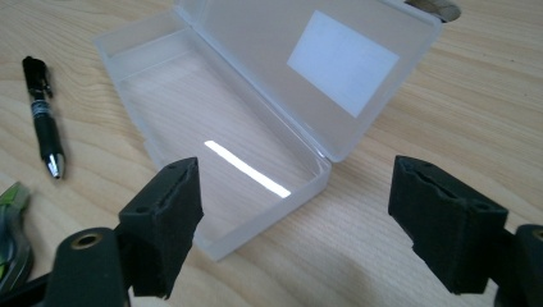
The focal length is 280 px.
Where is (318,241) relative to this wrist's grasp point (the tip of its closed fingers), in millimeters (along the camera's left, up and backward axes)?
(-14, -35, -20)

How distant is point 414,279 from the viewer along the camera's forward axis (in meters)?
0.120

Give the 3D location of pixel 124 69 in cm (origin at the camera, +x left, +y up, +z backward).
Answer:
(11.7, 6.7, -22.2)

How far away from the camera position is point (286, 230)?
0.449ft

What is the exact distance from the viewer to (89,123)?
0.626 ft

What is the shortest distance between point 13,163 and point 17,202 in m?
0.043

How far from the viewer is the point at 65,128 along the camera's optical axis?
0.622 feet

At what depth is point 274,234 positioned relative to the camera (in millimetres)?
136

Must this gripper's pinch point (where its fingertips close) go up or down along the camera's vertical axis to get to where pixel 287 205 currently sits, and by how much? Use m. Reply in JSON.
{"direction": "down", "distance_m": 0.019}

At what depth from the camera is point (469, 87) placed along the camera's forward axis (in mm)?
187

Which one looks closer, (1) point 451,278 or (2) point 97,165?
(1) point 451,278

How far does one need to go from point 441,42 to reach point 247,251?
0.216 meters

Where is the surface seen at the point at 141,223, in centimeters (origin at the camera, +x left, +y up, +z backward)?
(2.9, -1.5, -6.1)

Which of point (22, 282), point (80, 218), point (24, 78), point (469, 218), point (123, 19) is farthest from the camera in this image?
point (123, 19)

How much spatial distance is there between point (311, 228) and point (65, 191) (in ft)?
0.462

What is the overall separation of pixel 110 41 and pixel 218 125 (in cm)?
13.9

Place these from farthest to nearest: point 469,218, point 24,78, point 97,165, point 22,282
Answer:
point 24,78 > point 97,165 > point 22,282 > point 469,218

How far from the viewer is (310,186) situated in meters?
0.139

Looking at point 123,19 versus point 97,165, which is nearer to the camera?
point 97,165

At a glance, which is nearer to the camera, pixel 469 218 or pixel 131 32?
pixel 469 218

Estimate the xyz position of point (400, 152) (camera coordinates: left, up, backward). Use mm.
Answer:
(-74, 0, -160)

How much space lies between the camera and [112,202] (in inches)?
6.01

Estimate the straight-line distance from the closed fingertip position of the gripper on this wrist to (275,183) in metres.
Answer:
0.042

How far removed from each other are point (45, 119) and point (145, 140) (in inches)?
2.75

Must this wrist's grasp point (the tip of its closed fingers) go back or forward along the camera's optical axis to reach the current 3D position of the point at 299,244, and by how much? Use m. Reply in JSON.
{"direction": "forward", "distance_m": 0.020}

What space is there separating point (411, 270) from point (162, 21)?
25.8 cm

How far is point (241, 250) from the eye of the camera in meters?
0.133
